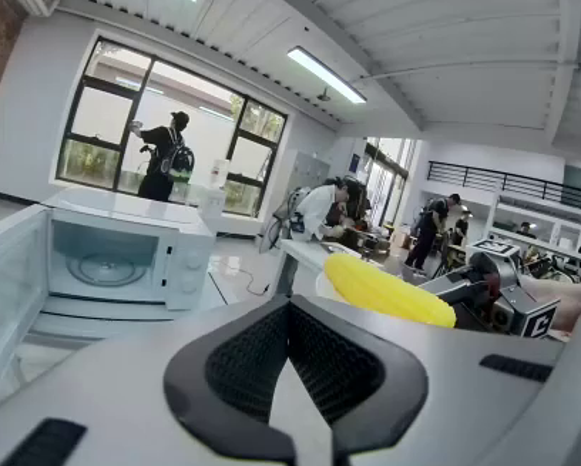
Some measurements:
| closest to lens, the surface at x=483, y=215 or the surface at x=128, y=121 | the surface at x=128, y=121 |
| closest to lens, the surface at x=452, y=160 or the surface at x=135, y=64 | the surface at x=135, y=64 |
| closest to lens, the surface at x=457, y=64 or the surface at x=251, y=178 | the surface at x=457, y=64 |
